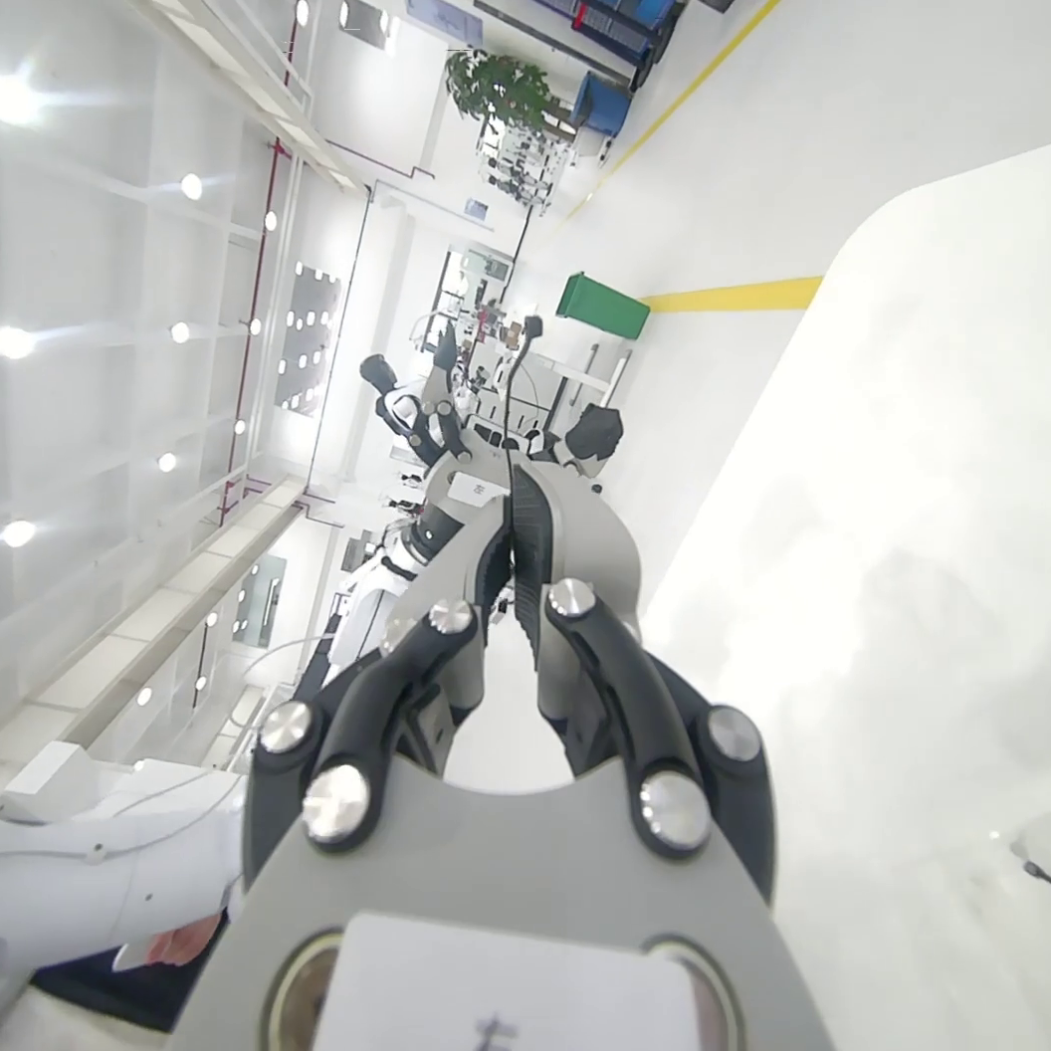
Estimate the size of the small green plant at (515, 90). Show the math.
Physical size ≈ 109.1 cm
Edges: (446, 78), (555, 97)
Size in the image = √((555 − 446)² + (97 − 78)²) = 111 px
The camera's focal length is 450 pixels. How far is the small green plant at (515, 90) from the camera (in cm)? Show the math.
Distance from the camera = focal length × physical size ÷ size in the image = 450 × 109.1 ÷ 111 = 442.3 cm
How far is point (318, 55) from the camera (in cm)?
587.7
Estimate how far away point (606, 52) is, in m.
3.867
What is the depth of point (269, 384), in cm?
722.7
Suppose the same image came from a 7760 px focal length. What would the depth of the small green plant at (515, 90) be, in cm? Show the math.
Distance from the camera = focal length × physical size ÷ size in the image = 7760 × 109.1 ÷ 111 = 7627.2 cm
